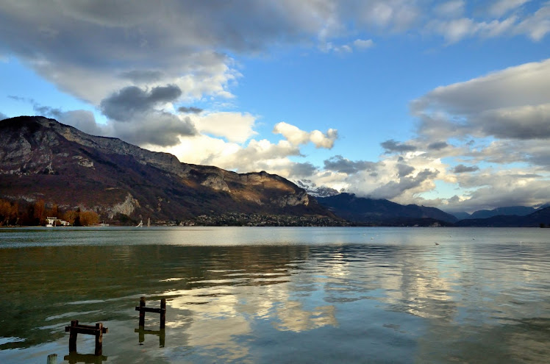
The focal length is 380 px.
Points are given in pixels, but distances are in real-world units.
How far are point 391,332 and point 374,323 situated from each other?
8.99ft

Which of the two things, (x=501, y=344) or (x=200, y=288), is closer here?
(x=501, y=344)

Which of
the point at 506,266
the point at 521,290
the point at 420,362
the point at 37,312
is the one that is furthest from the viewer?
the point at 506,266

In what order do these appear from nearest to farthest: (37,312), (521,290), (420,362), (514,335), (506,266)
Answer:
(420,362), (514,335), (37,312), (521,290), (506,266)

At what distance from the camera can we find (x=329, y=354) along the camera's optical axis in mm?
25516

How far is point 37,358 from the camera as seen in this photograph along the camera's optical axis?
24438 millimetres

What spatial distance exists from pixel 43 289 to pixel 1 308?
11.9 metres

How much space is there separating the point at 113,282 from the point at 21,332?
86.7ft

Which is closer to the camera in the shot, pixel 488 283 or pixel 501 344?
pixel 501 344

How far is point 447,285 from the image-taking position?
177 ft

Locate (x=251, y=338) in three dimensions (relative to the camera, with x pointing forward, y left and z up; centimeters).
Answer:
(2897, 182, -1196)

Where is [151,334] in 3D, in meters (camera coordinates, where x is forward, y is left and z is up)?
(29.95, 9.72, -12.02)

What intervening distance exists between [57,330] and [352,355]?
2363 centimetres

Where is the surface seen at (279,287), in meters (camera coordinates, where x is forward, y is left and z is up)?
(52.22, -0.56, -14.47)

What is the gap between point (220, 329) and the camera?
31250mm

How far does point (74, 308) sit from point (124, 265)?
132ft

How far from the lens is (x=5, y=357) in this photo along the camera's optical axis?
2458 cm

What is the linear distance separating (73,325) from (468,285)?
1984 inches

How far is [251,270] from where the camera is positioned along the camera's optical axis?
7112cm

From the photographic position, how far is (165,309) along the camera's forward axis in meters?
30.6

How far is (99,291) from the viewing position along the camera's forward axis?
1932 inches

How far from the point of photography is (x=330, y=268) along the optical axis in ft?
248

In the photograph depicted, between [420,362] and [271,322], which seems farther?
[271,322]
